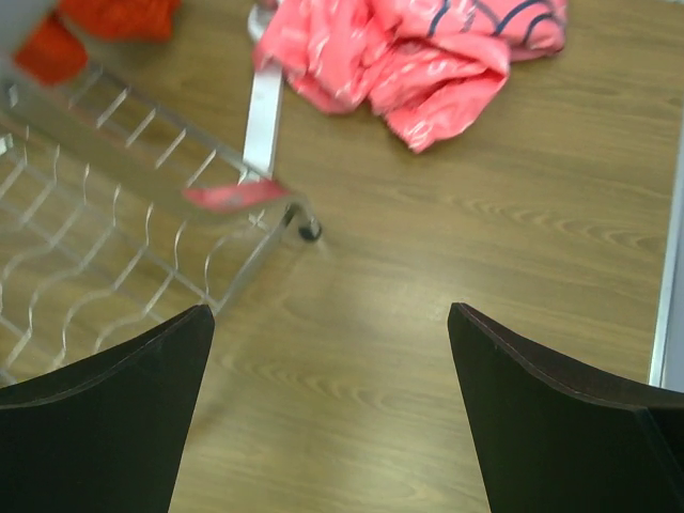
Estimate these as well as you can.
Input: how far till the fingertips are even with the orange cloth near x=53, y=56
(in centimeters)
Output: Around 27.5 cm.
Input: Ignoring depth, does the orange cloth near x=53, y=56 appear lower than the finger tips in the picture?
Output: No.
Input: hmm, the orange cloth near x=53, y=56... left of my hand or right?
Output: Left.
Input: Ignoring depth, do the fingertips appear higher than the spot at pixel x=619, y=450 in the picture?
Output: Yes.
